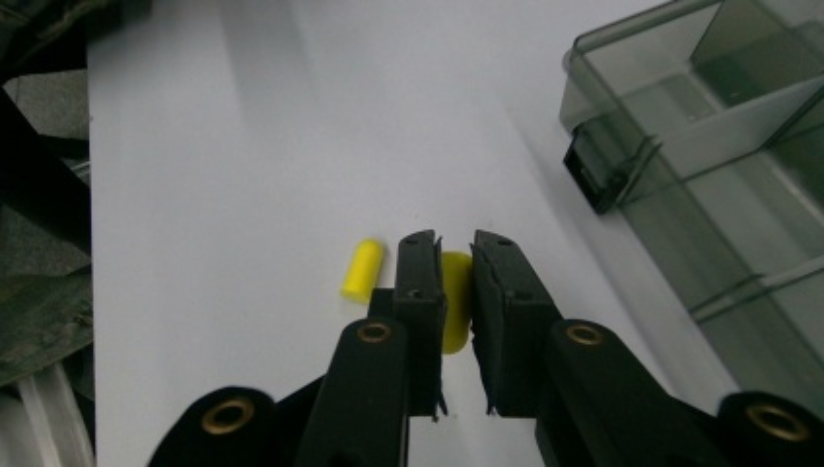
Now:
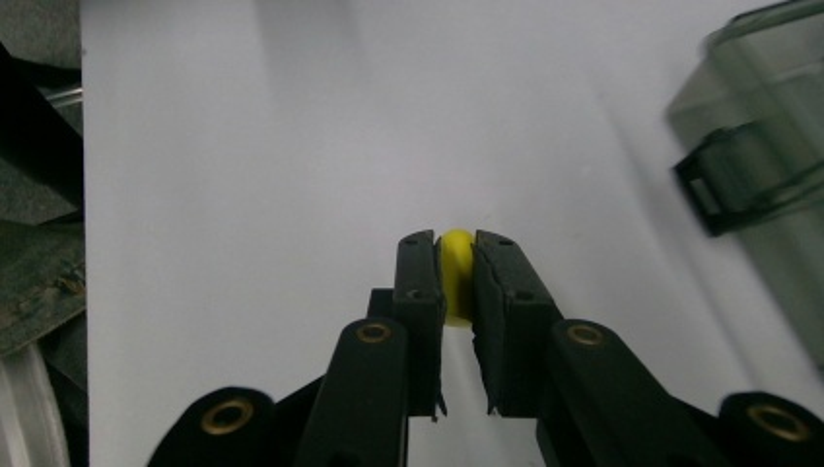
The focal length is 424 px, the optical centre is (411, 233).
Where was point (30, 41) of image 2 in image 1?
[57, 119]
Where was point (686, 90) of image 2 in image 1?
[567, 97]
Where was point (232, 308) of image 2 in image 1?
[210, 310]
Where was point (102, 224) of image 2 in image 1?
[105, 253]
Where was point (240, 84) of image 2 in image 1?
[215, 131]
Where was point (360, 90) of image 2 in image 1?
[312, 125]
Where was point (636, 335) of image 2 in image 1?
hidden
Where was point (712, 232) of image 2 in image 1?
[597, 209]
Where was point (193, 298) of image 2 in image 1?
[179, 305]
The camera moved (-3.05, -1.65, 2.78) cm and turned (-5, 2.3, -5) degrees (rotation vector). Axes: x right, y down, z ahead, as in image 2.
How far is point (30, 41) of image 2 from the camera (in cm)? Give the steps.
In image 1: (57, 119)
Lens distortion: small
With the camera's turn undone = (57, 119) rotated by (5, -2.3, 5) degrees = (29, 40)
Shift in x = 29 - 30 = -1 px, too small to triangulate
Depth ~ 103.8 cm
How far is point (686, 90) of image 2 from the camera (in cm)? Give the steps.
In image 1: (567, 97)
Lens distortion: small
With the camera's turn undone = (567, 97) rotated by (5, -2.3, 5) degrees = (565, 71)
Shift in x = 565 - 686 = -121 px
Pixels from centre = 565 - 411 = 154 px
Depth = (focal length * move right - pixels from centre * move ahead) / shift = (424 * (-3.05) - 154 * 2.78) / (-121) = (-1293.2 - 428.12) / (-121) = -1721.32 / (-121) = 14.2 cm
